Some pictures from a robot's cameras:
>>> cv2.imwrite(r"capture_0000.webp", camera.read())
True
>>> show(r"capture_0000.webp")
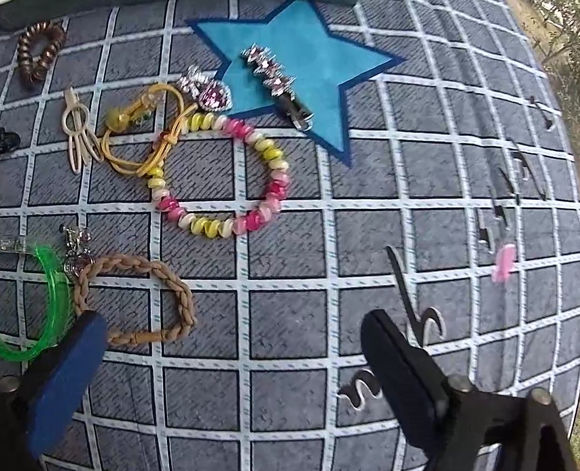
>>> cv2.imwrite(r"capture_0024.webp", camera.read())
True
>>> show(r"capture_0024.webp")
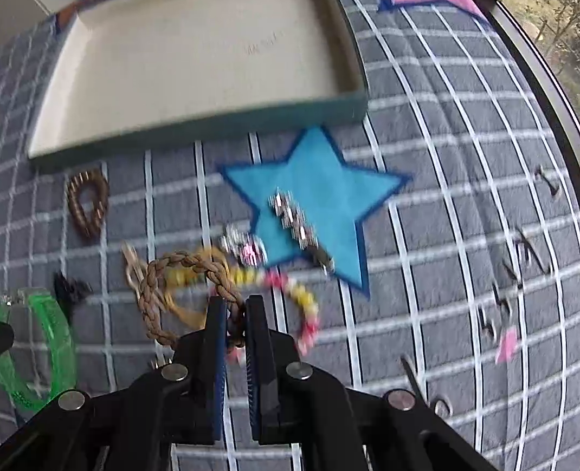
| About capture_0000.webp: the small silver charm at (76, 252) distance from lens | 146 millimeters |
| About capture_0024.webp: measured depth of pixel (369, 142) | 238 millimeters |
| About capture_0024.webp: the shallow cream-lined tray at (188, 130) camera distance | 234 millimeters |
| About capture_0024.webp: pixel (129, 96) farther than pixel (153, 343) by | 51 millimeters |
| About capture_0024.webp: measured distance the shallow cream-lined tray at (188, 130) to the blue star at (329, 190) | 114 millimeters |
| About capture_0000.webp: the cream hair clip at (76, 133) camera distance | 153 millimeters |
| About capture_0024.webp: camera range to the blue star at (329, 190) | 232 millimeters |
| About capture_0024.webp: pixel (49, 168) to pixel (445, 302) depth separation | 48 millimeters |
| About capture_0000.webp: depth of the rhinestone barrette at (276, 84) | 165 millimeters |
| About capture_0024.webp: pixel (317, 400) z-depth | 67 millimeters |
